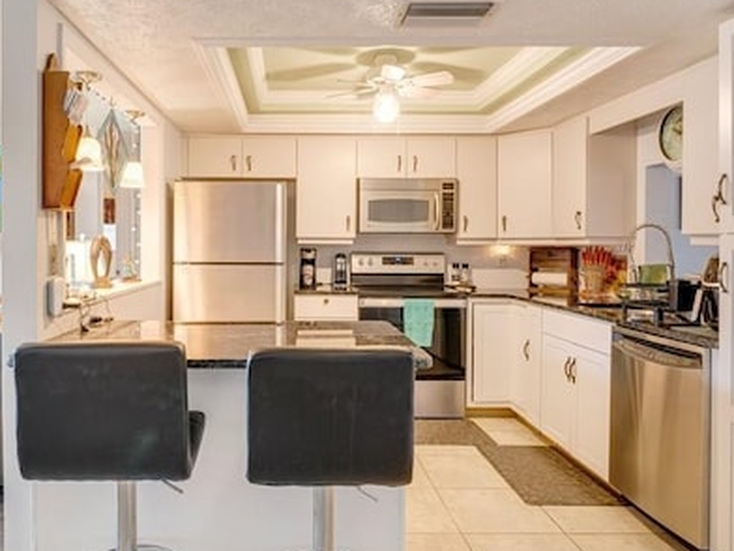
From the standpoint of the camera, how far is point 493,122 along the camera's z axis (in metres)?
4.42

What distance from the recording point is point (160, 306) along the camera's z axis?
3.75 m

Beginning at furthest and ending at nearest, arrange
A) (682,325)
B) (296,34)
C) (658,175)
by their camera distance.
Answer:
(658,175) > (682,325) > (296,34)

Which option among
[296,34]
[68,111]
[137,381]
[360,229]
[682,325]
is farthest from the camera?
[360,229]

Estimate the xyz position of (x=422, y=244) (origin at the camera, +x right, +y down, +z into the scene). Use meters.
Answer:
(0.44, -0.26, 5.02)

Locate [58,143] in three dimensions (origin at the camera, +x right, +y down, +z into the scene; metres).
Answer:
(-1.03, -0.44, 1.87)

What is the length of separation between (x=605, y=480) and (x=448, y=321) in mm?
1587

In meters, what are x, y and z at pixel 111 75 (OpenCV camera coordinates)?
(-1.17, -0.91, 2.55)

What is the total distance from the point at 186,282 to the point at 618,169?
9.55 feet

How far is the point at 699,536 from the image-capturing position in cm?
255

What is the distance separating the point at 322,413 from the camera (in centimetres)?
153

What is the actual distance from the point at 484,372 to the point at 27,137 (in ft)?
11.4

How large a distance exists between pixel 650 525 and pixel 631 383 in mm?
640

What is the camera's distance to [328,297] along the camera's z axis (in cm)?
442

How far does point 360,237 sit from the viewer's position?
195 inches

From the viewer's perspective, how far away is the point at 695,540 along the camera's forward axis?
8.42ft

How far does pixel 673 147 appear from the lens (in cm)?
356

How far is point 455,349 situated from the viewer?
4471mm

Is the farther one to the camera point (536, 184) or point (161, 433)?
point (536, 184)

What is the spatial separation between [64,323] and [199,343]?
1.83ft

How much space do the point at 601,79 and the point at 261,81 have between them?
196 centimetres

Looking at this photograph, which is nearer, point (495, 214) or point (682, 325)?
point (682, 325)

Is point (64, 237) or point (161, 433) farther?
point (64, 237)
